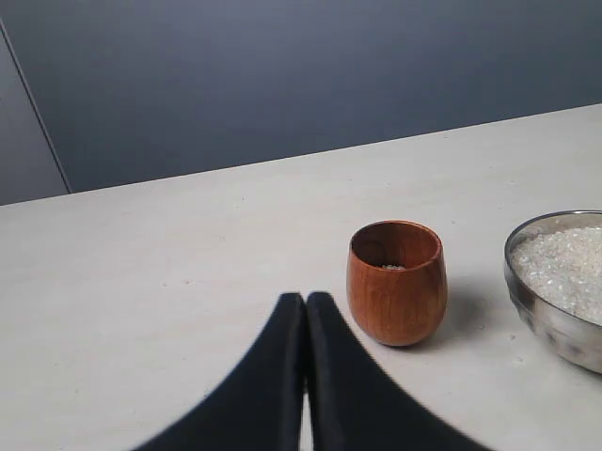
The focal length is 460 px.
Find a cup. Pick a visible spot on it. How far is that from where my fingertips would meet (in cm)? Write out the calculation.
Where the fingertips would meet: pixel (306, 327), depth ≈ 12.0 cm
Cup: pixel (406, 282), depth ≈ 31.6 cm
Forward = object depth - fingertip depth = 31.6 - 12.0 = 19.6 cm
Right of the fingertips ≈ 7.1 cm
Down from the fingertips ≈ 2.1 cm
Straight-line distance = sqrt(forward^2 + right^2 + down^2) = sqrt(19.6^2 + 7.1^2 + 2.1^2) = 21.0 cm
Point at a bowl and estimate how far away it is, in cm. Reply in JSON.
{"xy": [576, 338], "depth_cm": 28.5}
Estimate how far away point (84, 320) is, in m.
0.432
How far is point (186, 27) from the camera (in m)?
0.863
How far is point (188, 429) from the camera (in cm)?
6.2
